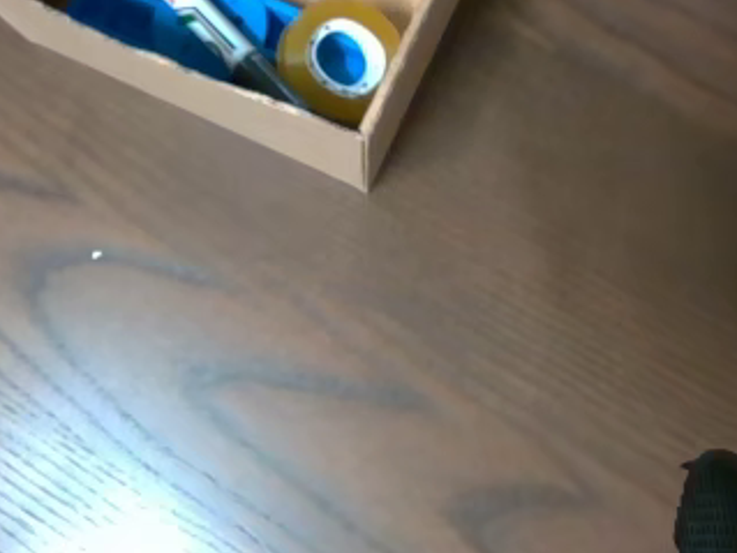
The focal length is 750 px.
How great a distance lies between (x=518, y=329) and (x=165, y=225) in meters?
0.175

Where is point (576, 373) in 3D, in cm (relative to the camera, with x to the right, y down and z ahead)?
(9.5, 4.4, 35.5)

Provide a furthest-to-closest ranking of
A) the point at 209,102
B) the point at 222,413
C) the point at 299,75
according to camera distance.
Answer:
1. the point at 222,413
2. the point at 299,75
3. the point at 209,102

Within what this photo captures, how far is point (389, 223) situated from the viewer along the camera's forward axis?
360mm

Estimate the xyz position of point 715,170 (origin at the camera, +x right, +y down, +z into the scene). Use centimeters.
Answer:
(16.3, -5.1, 36.3)

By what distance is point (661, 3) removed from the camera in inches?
14.53

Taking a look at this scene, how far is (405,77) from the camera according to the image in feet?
0.985

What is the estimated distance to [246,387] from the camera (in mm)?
353

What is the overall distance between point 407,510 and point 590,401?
0.318 feet

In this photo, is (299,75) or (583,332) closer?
(299,75)

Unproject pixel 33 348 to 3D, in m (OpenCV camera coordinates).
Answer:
(-0.162, 0.035, 0.354)

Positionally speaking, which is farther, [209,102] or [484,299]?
[484,299]

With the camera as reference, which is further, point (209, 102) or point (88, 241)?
point (88, 241)

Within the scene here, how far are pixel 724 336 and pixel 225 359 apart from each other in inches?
9.10

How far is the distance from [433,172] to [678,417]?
158mm

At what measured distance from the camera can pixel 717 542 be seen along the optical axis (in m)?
0.090

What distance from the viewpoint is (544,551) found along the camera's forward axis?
348 mm

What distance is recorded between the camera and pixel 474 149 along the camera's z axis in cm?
36.3

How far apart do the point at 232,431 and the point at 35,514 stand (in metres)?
0.101

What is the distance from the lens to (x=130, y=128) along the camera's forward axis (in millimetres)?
363

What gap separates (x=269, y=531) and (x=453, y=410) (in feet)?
0.332

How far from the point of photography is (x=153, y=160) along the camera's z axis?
0.362 meters

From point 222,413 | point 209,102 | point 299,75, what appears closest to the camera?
point 209,102
